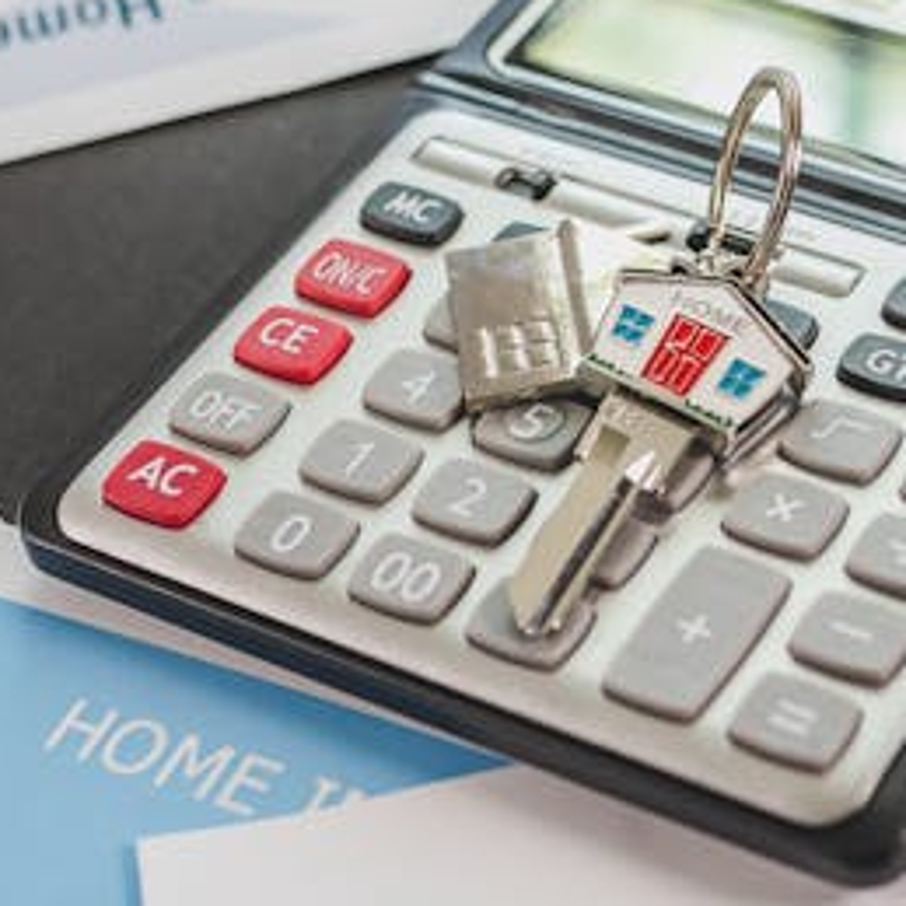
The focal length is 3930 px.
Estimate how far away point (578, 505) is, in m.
0.48
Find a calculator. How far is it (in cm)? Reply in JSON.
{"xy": [893, 466], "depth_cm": 47.9}
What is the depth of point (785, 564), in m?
0.47
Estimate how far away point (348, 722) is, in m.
0.49
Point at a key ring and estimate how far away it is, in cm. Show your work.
Pixel: (778, 187)
Edges: (736, 278), (778, 68)
Span in pixels = sqrt((778 - 736)**2 + (278 - 68)**2) = 214 px
Real span ~ 2.7 cm
Depth = focal length * real span / span in pixels = 3930 * 2.7 / 214 = 49.6 cm
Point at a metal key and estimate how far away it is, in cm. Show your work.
Pixel: (676, 379)
Edges: (550, 631), (795, 78)
Span in pixels = sqrt((795 - 550)**2 + (631 - 78)**2) = 605 px
Real span ~ 7.4 cm
Depth = focal length * real span / span in pixels = 3930 * 7.4 / 605 = 48.1 cm
